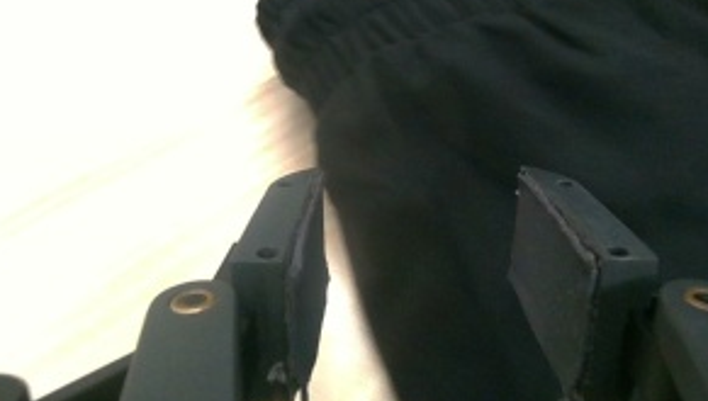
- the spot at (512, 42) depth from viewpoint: 21.9 cm.
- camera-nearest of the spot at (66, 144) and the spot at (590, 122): The spot at (66, 144).
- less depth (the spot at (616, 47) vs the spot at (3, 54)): The spot at (3, 54).
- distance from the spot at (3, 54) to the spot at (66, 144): 4.9 cm.
